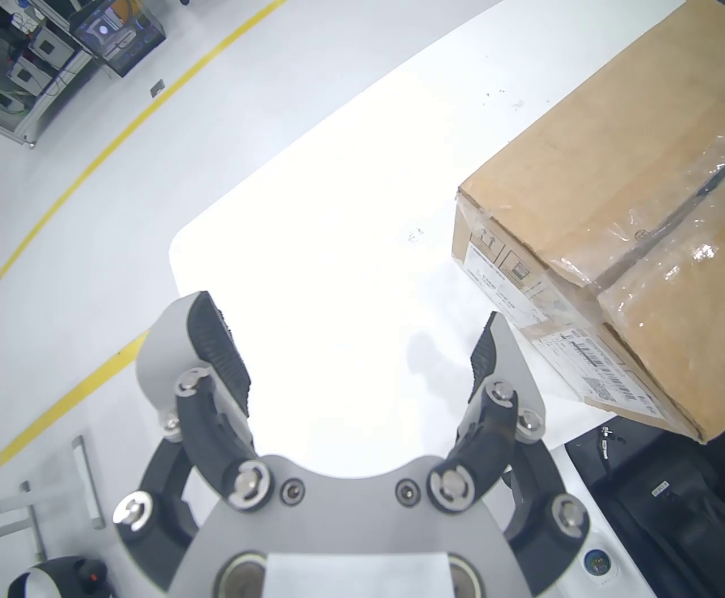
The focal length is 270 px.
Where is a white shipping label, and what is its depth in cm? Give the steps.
Location: (507, 291)
Opposite edges: (466, 255), (533, 324)
Apparent size = sqrt((533 - 466)^2 + (324 - 255)^2) = 96 px
True size: about 10.1 cm
Distance from the camera = focal length * true size / apparent size = 270 * 10.1 / 96 = 28.4 cm
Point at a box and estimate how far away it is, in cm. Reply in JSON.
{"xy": [608, 193], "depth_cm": 18.0}
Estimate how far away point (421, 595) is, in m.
0.044
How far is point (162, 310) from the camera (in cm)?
131.5
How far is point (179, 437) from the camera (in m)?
0.075
